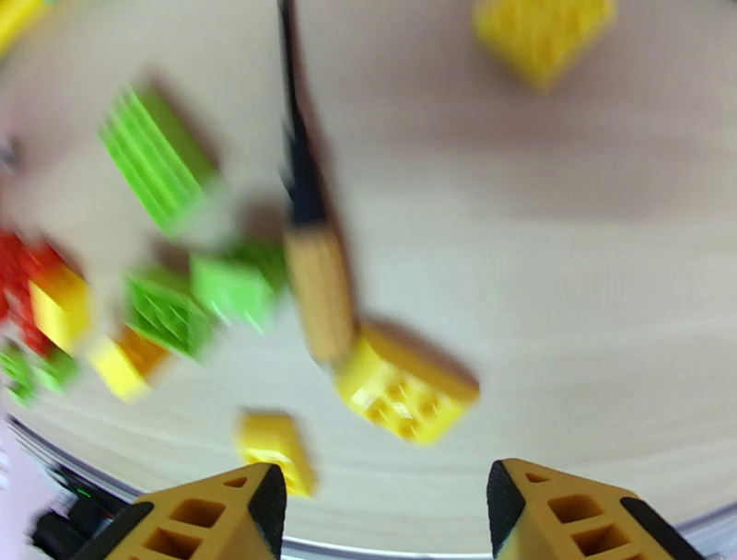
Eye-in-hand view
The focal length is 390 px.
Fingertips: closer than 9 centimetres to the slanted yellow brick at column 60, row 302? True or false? false
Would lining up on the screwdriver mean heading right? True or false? false
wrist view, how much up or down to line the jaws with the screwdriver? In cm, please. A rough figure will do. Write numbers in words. up: three centimetres
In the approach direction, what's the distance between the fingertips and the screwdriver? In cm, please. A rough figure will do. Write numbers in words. seven centimetres
